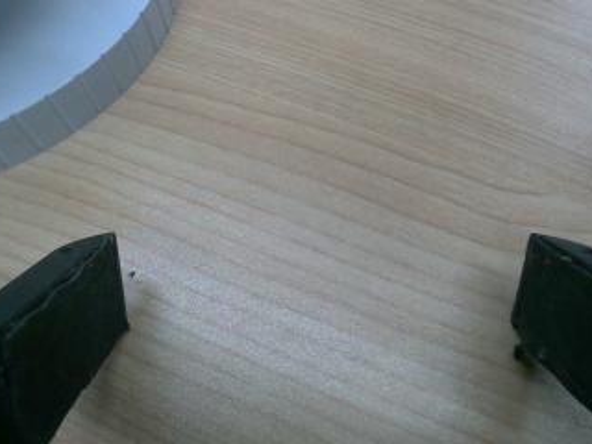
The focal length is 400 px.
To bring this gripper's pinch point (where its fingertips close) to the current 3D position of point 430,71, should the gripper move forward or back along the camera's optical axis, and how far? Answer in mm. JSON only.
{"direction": "forward", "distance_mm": 21}

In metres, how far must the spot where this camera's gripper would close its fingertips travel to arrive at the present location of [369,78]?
0.06

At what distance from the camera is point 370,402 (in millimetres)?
89

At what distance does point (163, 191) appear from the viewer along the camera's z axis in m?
0.11

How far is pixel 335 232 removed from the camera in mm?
106

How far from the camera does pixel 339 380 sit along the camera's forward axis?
90mm

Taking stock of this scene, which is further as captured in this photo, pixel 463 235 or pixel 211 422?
pixel 463 235

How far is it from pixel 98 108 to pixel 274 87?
0.179 feet

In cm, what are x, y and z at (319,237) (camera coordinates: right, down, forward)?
(0.6, 0.4, 10.6)

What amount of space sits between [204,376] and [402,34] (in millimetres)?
127

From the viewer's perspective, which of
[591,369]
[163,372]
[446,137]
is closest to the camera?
[591,369]

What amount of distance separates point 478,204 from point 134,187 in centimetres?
9.5

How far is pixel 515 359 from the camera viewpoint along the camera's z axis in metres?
0.09

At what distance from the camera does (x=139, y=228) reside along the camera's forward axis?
0.10 m

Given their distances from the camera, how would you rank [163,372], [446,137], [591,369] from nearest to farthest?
[591,369] < [163,372] < [446,137]

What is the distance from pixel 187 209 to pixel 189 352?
37 mm

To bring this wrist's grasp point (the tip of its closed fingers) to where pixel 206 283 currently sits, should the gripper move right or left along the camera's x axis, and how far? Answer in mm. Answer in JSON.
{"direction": "left", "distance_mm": 27}

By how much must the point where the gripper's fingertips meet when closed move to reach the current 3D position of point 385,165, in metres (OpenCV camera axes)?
(0.021, -0.023, 0.004)

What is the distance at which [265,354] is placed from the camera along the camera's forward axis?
0.09m

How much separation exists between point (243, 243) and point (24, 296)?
5.4 centimetres

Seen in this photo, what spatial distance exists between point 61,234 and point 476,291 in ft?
0.35

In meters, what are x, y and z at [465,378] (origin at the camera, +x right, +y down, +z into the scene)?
(0.038, 0.035, 0.091)

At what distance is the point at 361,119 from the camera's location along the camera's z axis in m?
0.12

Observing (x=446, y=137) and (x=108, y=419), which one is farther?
(x=446, y=137)

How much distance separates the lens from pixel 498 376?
0.09 metres

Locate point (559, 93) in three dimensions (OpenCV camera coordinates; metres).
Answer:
(0.084, -0.041, 0.131)
